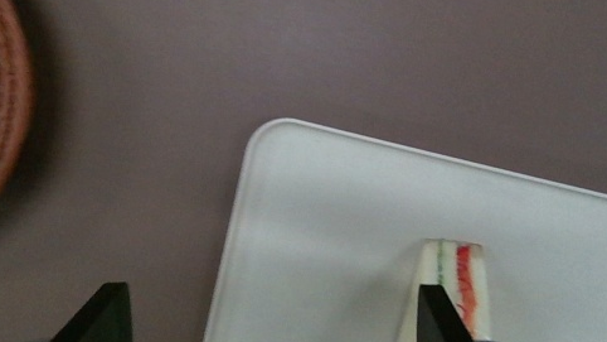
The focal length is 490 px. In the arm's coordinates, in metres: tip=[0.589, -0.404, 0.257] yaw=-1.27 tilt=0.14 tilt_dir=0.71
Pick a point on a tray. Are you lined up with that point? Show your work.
Tray: pixel (338, 208)
Going straight down, the gripper lands at: (315, 184)
Offset right in the image ≈ 0.018 m
Offset up in the image ≈ -0.021 m
Image right, in the arm's axes = (cos(yaw), sin(yaw)) = (cos(-1.27), sin(-1.27)) = (0.296, -0.955)
Image up, in the arm's axes = (-sin(yaw), cos(yaw)) = (0.955, 0.296)
Move = offset right × image right + offset up × image up = 0.018 × (0.296, -0.955) + (-0.021) × (0.955, 0.296) = (-0.015, -0.023) m
New position = tip + move = (0.589, -0.404) + (-0.015, -0.023) = (0.574, -0.427) m
Distance to move = √((-0.015)² + (-0.023)²) = 0.027 m
Lined up (within 0.02 m)? 0.027 ≥ 0.02, so no
